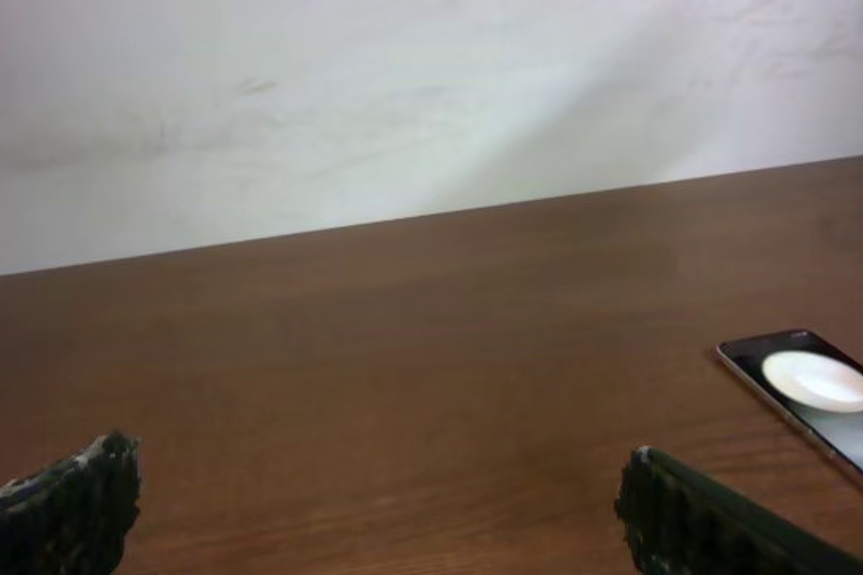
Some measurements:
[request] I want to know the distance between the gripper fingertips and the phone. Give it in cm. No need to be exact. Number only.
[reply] 36
